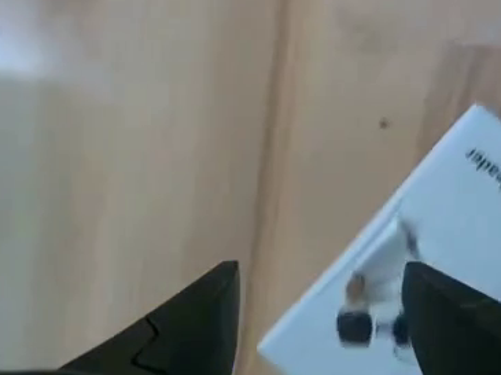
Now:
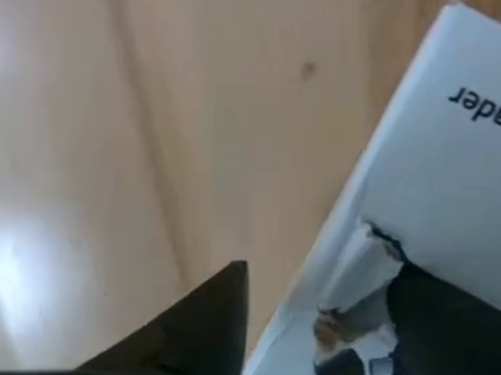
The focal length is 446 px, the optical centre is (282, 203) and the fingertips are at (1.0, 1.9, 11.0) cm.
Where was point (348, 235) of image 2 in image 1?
[387, 223]
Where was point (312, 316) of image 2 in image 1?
[347, 277]
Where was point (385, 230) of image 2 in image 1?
[408, 226]
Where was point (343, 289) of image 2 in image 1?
[373, 261]
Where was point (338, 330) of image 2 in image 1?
[363, 292]
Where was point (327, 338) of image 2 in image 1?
[354, 295]
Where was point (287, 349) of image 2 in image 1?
[321, 303]
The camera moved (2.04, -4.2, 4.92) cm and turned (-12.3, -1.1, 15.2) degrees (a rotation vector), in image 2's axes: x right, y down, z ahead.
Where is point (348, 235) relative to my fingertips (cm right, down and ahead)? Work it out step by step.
In image 1: (387, 223)
Lens distortion: small
Corrected for the turn = (387, 223) rotated by (12.3, 1.1, -15.2) degrees = (387, 97)
Disparity in y = 97 - 235 = -138 px
Pixels from centre = 97 - 203 = -106 px
Depth = (focal length · move down - pixels from centre · move ahead) / disparity = (446 · (-4.2) - (-106) · 4.92) / (-138) = (-1873.2 - (-521.52)) / (-138) = -1351.68 / (-138) = 9.8 cm
Right of the camera = (x - centre x) · depth / focal length = (348 - 282) · 9.8 / 446 = 1.5 cm
Down from the camera = (y - centre y) · depth / focal length = (235 - 203) · 9.8 / 446 = 0.7 cm
From the fingertips = (right, down, depth) - fingertips = (1.5, 0.7, 9.8) - (1.0, 1.9, 11.0) = (0.5, -1.2, -1.2) cm
Is that point where the fingertips would close? maybe
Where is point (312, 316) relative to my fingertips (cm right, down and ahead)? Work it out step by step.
In image 1: (347, 277)
Lens distortion: small
Corrected for the turn = (347, 277) rotated by (12.3, 1.1, -15.2) degrees = (360, 161)
Disparity in y = 161 - 316 = -155 px
Pixels from centre = 161 - 203 = -42 px
Depth = (focal length · move down - pixels from centre · move ahead) / disparity = (446 · (-4.2) - (-42) · 4.92) / (-155) = (-1873.2 - (-206.64)) / (-155) = -1666.56 / (-155) = 10.8 cm
Right of the camera = (x - centre x) · depth / focal length = (312 - 282) · 10.8 / 446 = 0.7 cm
Down from the camera = (y - centre y) · depth / focal length = (316 - 203) · 10.8 / 446 = 2.7 cm
From the fingertips = (right, down, depth) - fingertips = (0.7, 2.7, 10.8) - (1.0, 1.9, 11.0) = (-0.3, 0.8, -0.2) cm
Is that point where the fingertips would close? yes
